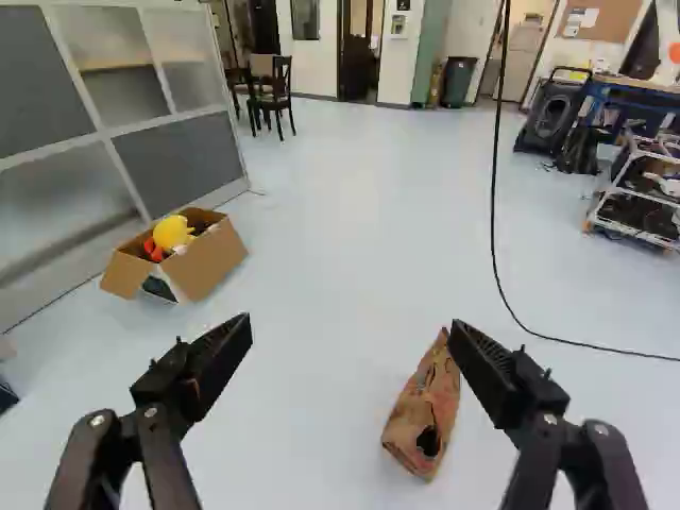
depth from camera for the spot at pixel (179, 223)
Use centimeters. 109.7 cm
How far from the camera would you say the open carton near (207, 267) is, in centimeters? 127.2 cm
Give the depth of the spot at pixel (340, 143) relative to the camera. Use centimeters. 353.9 cm
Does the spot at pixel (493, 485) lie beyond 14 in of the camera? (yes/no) Yes
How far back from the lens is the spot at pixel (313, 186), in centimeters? 243.6 cm
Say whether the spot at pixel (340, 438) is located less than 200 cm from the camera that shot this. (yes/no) Yes
